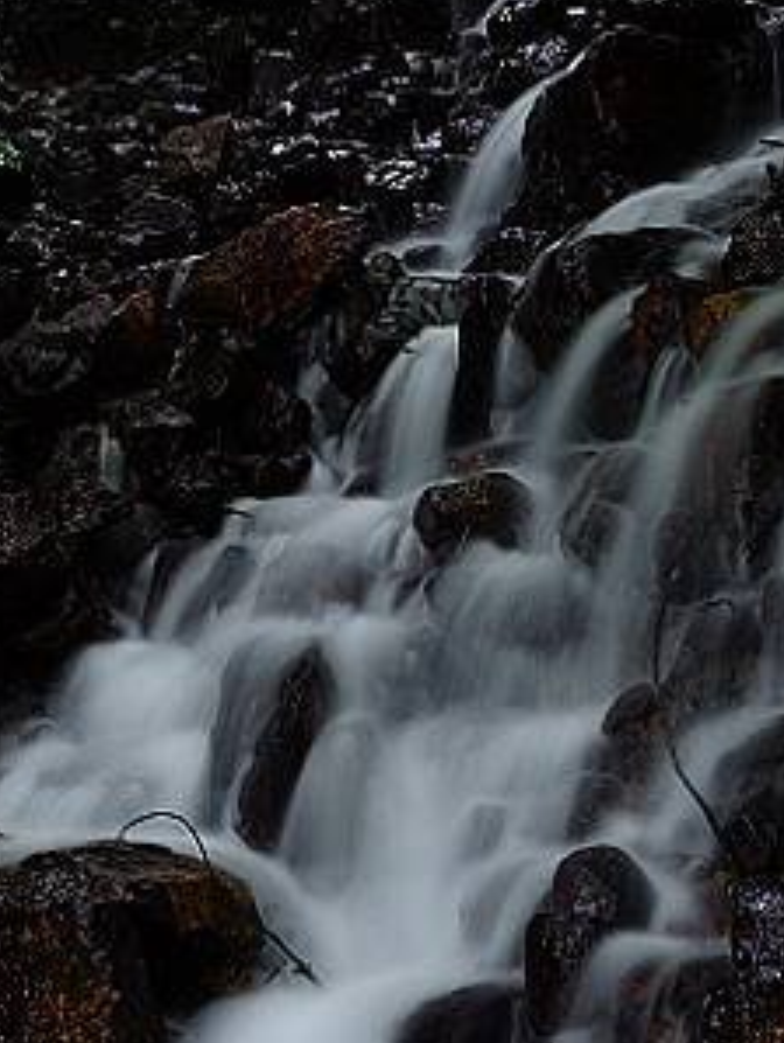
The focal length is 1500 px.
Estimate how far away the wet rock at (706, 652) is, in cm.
447.7
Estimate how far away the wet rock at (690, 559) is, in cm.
485.5
